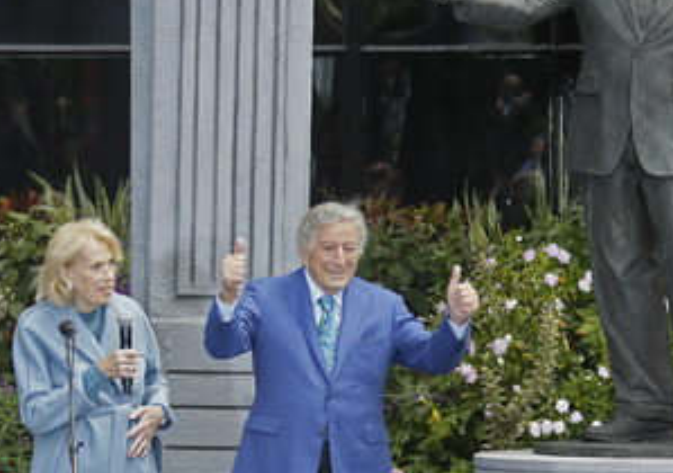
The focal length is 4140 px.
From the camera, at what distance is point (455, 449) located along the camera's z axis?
882 inches

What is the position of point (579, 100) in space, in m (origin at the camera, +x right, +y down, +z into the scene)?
(1.08, -0.60, 18.35)

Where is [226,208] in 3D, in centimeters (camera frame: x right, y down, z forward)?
(-41, -10, 1533)

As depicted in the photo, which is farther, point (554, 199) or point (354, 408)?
point (554, 199)

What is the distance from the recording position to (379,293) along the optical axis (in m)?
13.7

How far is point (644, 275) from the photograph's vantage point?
18279 mm

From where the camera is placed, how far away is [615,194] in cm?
1814

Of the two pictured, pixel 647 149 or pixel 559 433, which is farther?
pixel 559 433

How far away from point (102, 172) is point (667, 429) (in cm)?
1110

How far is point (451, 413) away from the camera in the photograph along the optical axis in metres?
22.2

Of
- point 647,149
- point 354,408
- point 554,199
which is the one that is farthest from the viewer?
point 554,199

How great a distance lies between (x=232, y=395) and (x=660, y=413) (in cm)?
359

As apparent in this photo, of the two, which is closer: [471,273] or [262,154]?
[262,154]

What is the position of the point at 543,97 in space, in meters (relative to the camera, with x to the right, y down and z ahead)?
(1.45, -0.97, 29.09)

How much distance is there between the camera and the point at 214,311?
13.4 m

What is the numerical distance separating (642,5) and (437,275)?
20.8 feet

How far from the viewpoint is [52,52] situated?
28993mm

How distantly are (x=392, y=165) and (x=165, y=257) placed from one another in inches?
538

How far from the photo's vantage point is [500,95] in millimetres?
29077

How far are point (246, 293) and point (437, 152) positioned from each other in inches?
604

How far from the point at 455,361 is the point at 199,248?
78.0 inches

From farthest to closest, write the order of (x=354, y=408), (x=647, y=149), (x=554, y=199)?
(x=554, y=199) → (x=647, y=149) → (x=354, y=408)

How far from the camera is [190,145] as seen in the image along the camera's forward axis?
50.3 feet
